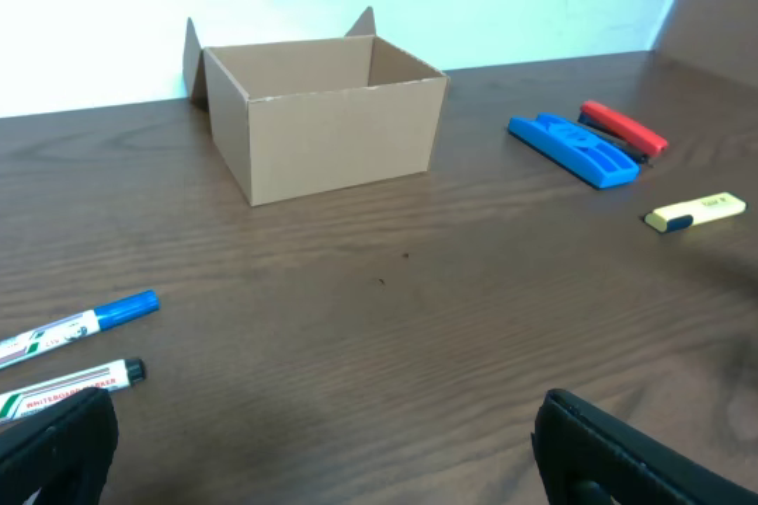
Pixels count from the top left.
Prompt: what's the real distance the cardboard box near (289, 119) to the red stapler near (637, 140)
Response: roughly 40.3 cm

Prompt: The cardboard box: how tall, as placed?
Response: roughly 9.9 cm

